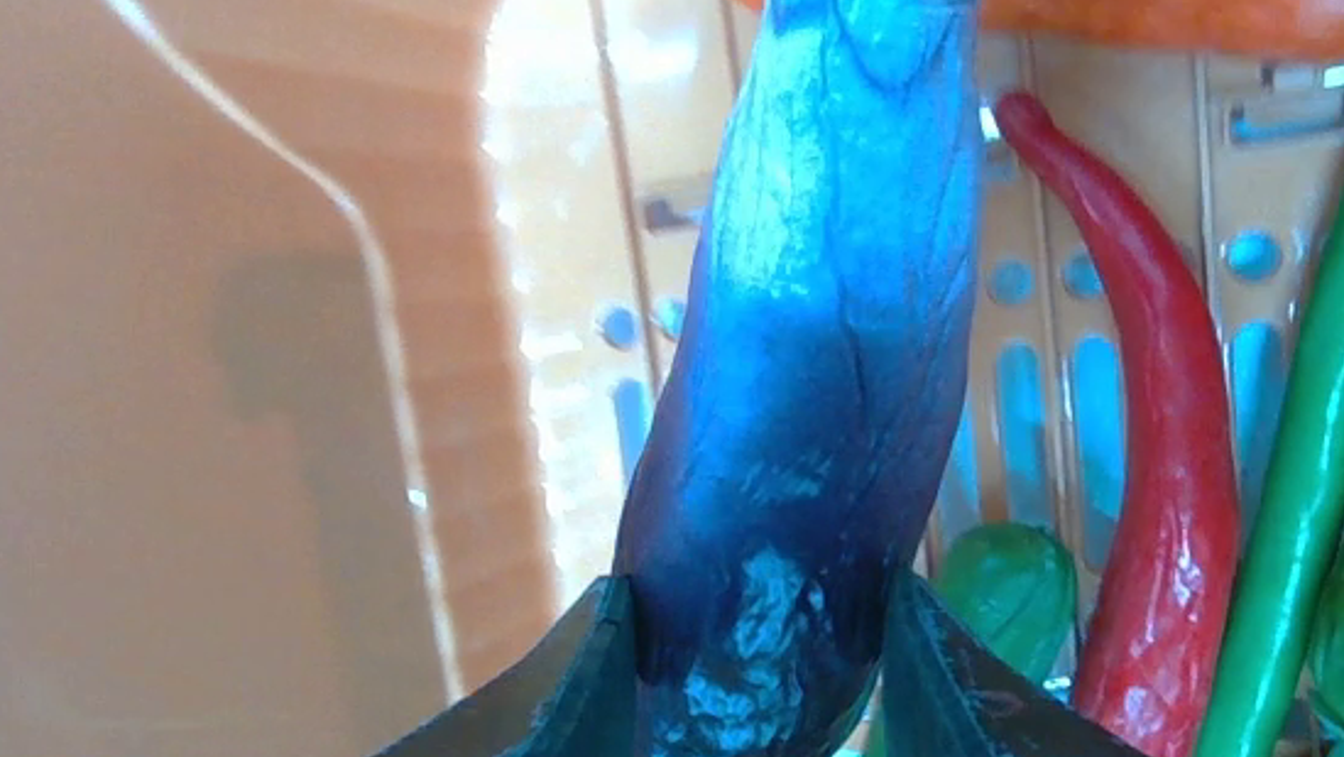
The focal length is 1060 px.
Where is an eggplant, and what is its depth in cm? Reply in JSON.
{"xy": [782, 491], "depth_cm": 12.2}
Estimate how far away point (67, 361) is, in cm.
17.3
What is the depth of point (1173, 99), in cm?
20.6
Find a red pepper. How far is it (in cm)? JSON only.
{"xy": [1164, 596], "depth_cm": 20.2}
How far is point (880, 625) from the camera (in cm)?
13.8
